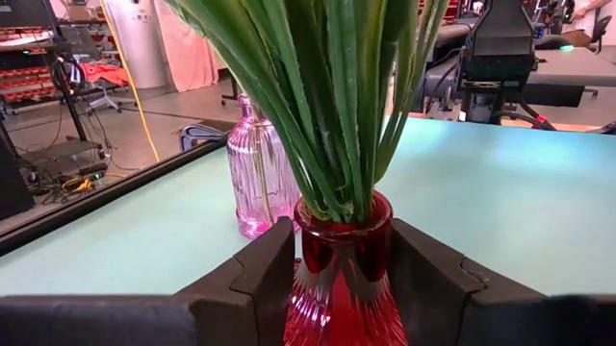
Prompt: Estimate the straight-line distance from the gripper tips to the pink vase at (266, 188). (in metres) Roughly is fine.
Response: about 0.16 m

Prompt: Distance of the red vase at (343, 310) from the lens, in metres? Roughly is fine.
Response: about 0.10 m

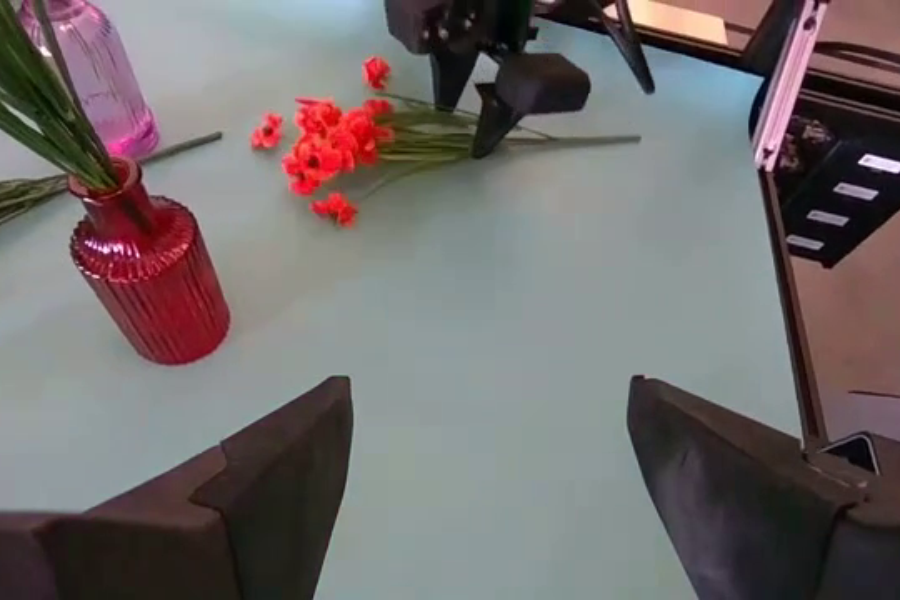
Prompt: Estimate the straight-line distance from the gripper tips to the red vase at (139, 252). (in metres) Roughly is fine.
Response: about 0.22 m

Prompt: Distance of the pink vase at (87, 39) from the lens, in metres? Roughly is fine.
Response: about 0.34 m

